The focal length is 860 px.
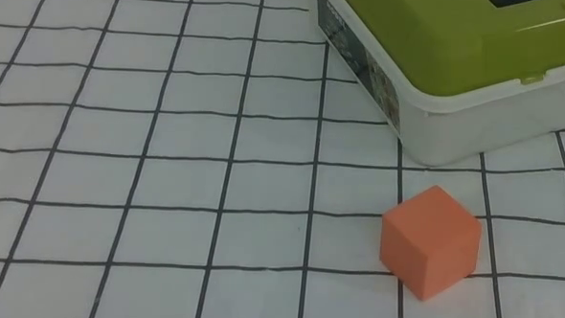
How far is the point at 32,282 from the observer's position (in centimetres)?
43.9

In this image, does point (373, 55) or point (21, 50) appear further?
point (21, 50)

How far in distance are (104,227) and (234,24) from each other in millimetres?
201

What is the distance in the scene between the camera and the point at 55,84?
55.8cm

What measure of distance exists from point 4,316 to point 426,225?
202 mm

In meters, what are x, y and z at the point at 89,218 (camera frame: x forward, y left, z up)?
(0.470, 0.100, -0.032)

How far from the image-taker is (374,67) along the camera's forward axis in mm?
498

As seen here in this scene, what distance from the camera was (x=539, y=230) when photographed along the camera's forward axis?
454 mm

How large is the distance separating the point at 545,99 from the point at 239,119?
182 millimetres

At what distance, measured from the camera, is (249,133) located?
0.520 m

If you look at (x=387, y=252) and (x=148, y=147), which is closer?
(x=387, y=252)

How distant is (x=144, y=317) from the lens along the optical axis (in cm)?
41.9

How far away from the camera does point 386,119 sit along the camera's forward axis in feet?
1.689

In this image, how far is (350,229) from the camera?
460 millimetres

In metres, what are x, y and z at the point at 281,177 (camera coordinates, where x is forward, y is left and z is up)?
(0.491, 0.001, -0.011)

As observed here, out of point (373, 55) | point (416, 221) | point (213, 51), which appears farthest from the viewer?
point (213, 51)

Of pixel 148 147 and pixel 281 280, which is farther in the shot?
pixel 148 147

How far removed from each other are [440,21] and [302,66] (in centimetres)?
14.8

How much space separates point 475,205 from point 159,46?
242 mm

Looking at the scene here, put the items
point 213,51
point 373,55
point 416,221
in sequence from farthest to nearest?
1. point 213,51
2. point 373,55
3. point 416,221

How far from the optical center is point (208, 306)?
0.423 m

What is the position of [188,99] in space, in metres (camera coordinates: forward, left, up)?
(0.547, 0.057, 0.036)

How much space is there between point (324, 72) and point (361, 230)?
14.3cm
